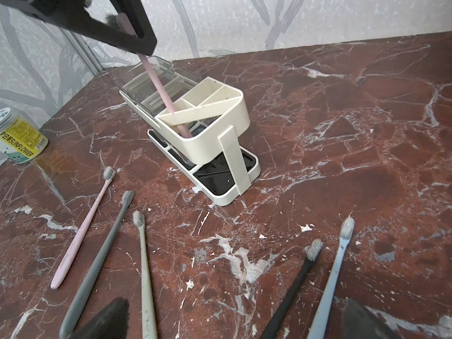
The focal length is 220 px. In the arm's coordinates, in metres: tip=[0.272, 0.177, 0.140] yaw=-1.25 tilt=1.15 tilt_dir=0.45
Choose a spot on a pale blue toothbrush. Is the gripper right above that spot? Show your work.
Pale blue toothbrush: pixel (328, 289)
Going straight down, the gripper lands at: (271, 338)
Gap right in the picture ≈ 0.056 m
Gap up in the picture ≈ 0.035 m
Picture right, in the arm's axes = (cos(yaw), sin(yaw)) = (cos(-1.25), sin(-1.25)) = (0.315, -0.949)
Picture up, in the arm's axes = (-sin(yaw), cos(yaw)) = (0.949, 0.315)
Move = gap right × picture right + gap up × picture up = 0.056 × (0.315, -0.949) + 0.035 × (0.949, 0.315) = (0.051, -0.042) m
Goal = tip + move = (0.272, 0.177) + (0.051, -0.042) = (0.323, 0.135) m
Length of the move = √(0.051² + (-0.042)²) = 0.066 m
Lined up (within 0.02 m)? 0.066 ≥ 0.02, so no
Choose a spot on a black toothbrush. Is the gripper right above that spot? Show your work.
Black toothbrush: pixel (281, 307)
Going straight down, the gripper lands at: (271, 338)
Gap right in the picture ≈ 0.011 m
Gap up in the picture ≈ 0.024 m
Picture right, in the arm's axes = (cos(yaw), sin(yaw)) = (cos(-1.25), sin(-1.25)) = (0.315, -0.949)
Picture up, in the arm's axes = (-sin(yaw), cos(yaw)) = (0.949, 0.315)
Move = gap right × picture right + gap up × picture up = 0.011 × (0.315, -0.949) + 0.024 × (0.949, 0.315) = (0.026, -0.003) m
Goal = tip + move = (0.272, 0.177) + (0.026, -0.003) = (0.298, 0.174) m
Length of the move = √(0.026² + (-0.003)²) = 0.026 m
Lined up (within 0.02 m)? 0.026 ≥ 0.02, so no
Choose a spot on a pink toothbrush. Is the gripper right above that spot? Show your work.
Pink toothbrush: pixel (162, 90)
Going straight down, the gripper lands at: (271, 338)
Gap right in the picture ≈ -0.075 m
Gap up in the picture ≈ 0.188 m
Picture right, in the arm's axes = (cos(yaw), sin(yaw)) = (cos(-1.25), sin(-1.25)) = (0.315, -0.949)
Picture up, in the arm's axes = (-sin(yaw), cos(yaw)) = (0.949, 0.315)
Move = gap right × picture right + gap up × picture up = -0.075 × (0.315, -0.949) + 0.188 × (0.949, 0.315) = (0.155, 0.130) m
Goal = tip + move = (0.272, 0.177) + (0.155, 0.130) = (0.427, 0.307) m
Length of the move = √(0.155² + 0.130²) = 0.202 m
Lined up (within 0.02 m)? 0.202 ≥ 0.02, so no
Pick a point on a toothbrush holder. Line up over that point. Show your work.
Toothbrush holder: pixel (231, 114)
Going straight down, the gripper lands at: (271, 338)
Gap right in the picture ≈ -0.010 m
Gap up in the picture ≈ 0.167 m
Picture right, in the arm's axes = (cos(yaw), sin(yaw)) = (cos(-1.25), sin(-1.25)) = (0.315, -0.949)
Picture up, in the arm's axes = (-sin(yaw), cos(yaw)) = (0.949, 0.315)
Move = gap right × picture right + gap up × picture up = -0.010 × (0.315, -0.949) + 0.167 × (0.949, 0.315) = (0.155, 0.062) m
Goal = tip + move = (0.272, 0.177) + (0.155, 0.062) = (0.427, 0.239) m
Length of the move = √(0.155² + 0.062²) = 0.167 m
Lined up before moving (within 0.02 m)? 0.167 ≥ 0.02, so no
